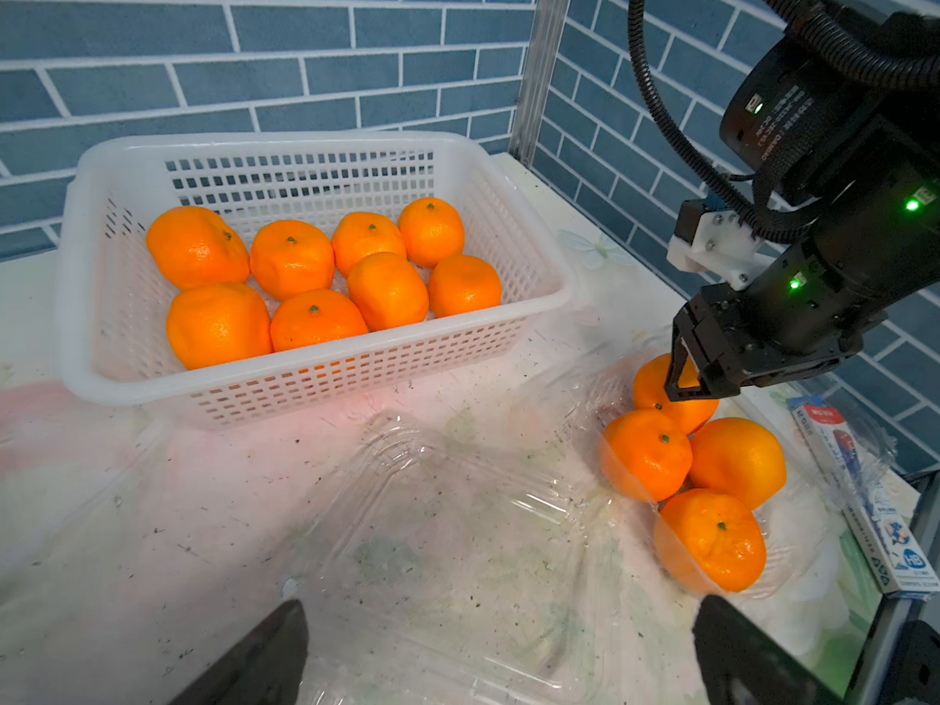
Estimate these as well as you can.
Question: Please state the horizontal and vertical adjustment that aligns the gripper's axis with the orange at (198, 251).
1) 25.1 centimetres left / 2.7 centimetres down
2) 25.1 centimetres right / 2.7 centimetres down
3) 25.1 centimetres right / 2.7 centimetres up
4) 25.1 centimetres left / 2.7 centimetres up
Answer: 4

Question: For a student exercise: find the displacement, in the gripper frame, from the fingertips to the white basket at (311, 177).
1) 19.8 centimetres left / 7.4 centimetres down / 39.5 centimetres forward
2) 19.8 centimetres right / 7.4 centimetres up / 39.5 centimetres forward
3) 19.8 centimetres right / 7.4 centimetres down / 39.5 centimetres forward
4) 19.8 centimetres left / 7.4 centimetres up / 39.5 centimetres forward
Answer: 4

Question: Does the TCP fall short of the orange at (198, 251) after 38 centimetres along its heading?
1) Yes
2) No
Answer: 2

